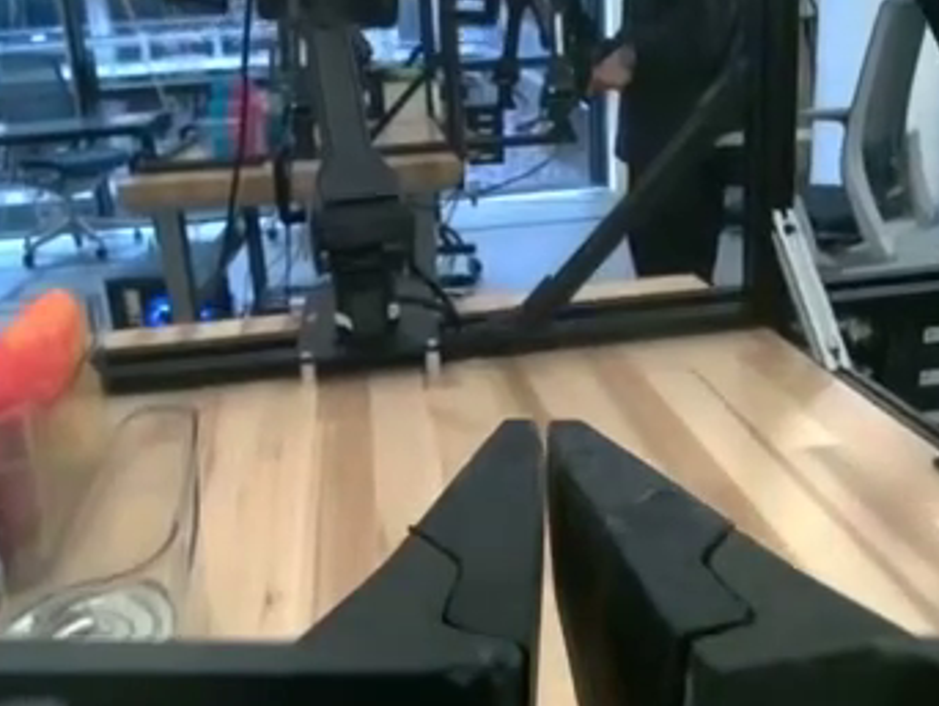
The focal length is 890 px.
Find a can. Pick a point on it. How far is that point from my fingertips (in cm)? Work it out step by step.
Where the fingertips would meet: pixel (552, 458), depth ≈ 11.0 cm
Can: pixel (124, 611), depth ≈ 38.3 cm
Ahead = object depth - fingertip depth = 38.3 - 11.0 = 27.3 cm
Right of the fingertips ≈ -15.9 cm
Down from the fingertips ≈ 11.4 cm
Total distance = sqrt(ahead^2 + right^2 + down^2) = sqrt(27.3^2 + (-15.9)^2 + 11.4^2) = 33.6 cm
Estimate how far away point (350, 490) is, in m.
0.573
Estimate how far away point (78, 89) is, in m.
4.505
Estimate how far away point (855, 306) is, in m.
0.811
